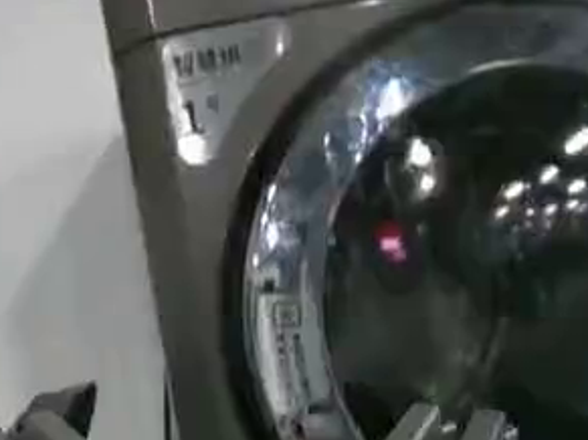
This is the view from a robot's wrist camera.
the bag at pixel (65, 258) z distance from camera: Bag not found
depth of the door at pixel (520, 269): 73.5 cm
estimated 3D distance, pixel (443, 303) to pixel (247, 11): 35.6 cm
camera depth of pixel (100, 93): 134.5 cm
